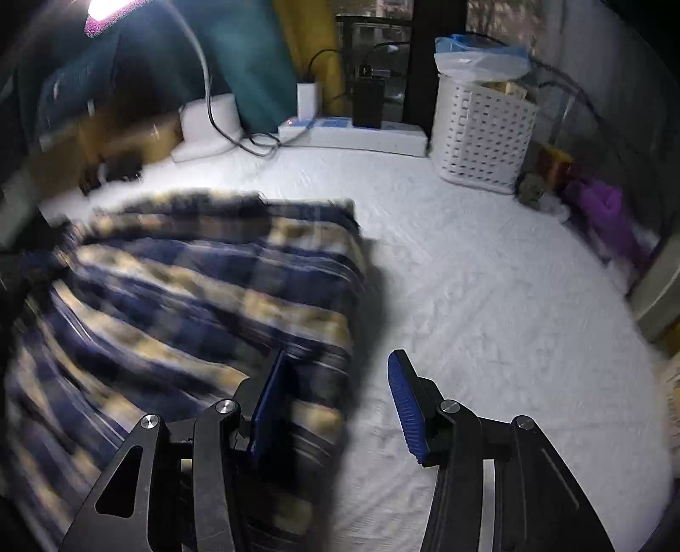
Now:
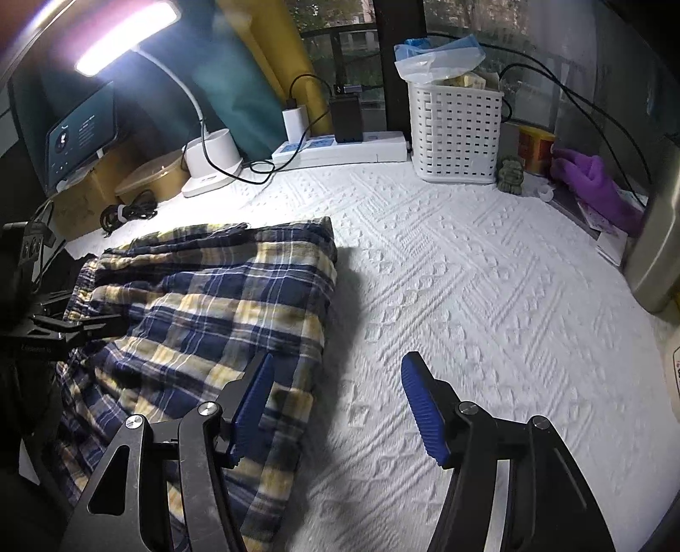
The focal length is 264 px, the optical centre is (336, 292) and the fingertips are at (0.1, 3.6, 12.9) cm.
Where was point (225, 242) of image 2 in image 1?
[231, 211]
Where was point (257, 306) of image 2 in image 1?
[273, 303]
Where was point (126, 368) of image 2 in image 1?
[98, 355]
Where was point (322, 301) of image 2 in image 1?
[351, 300]
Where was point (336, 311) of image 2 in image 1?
[360, 313]
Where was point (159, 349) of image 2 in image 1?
[143, 339]
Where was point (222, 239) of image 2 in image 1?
[228, 207]
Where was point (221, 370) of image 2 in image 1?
[231, 374]
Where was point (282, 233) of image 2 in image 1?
[304, 210]
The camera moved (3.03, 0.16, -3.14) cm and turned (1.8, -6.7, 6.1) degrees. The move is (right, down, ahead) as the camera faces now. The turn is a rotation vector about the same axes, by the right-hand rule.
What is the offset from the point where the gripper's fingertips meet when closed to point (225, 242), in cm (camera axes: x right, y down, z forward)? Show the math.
Same point in image 1: (231, 211)
Lens distortion: small
Without the rotation = (231, 211) rotated by (-1.8, 6.7, -6.1) degrees = (259, 232)
Disparity in x = 259 - 225 = 34 px
Pixels from centre = 259 - 336 = -77 px
Depth = (focal length × move right - pixels from centre × move ahead) / disparity = (264 × 3.03 - (-77) × (-3.14)) / 34 = (799.92 - 241.78) / 34 = 558.14 / 34 = 16.4 cm
Right of the camera ≈ -7.5 cm
Down from the camera ≈ -3.4 cm
Offset = (right, down, depth) - fingertips = (-7.5, -3.4, 16.4) - (0.1, 3.6, 12.9) = (-7.6, -7.0, 3.5) cm
Between the fingers? no
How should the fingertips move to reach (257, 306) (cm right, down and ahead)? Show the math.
Same point in image 1: (273, 303)
Lens distortion: small
Without the rotation = (273, 303) rotated by (-1.8, 6.7, -6.1) degrees = (307, 316)
Disparity in x = 307 - 257 = 50 px
Pixels from centre = 307 - 336 = -29 px
Depth = (focal length × move right - pixels from centre × move ahead) / disparity = (264 × 3.03 - (-29) × (-3.14)) / 50 = (799.92 - 91.06) / 50 = 708.86 / 50 = 14.2 cm
Right of the camera ≈ -4.4 cm
Down from the camera ≈ 0.8 cm
Offset = (right, down, depth) - fingertips = (-4.4, 0.8, 14.2) - (0.1, 3.6, 12.9) = (-4.5, -2.8, 1.3) cm
Between the fingers? no
